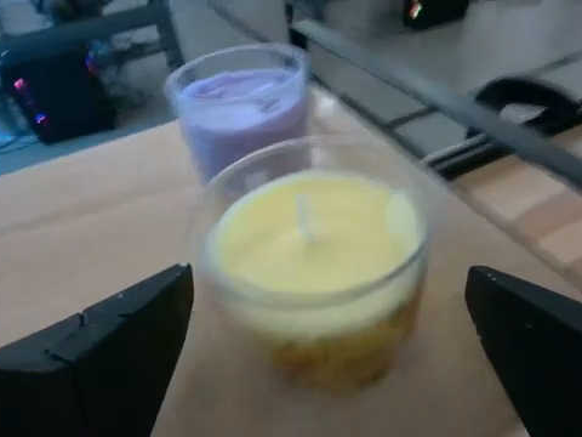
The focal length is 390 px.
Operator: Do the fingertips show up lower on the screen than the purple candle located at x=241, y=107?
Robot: Yes.
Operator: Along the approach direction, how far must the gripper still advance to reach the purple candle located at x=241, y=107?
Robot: 0.043 m or so.
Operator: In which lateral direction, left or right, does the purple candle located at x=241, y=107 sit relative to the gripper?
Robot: Left, that's it.
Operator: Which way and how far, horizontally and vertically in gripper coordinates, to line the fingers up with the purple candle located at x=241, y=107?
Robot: Move 0.028 m left and 0.046 m up.
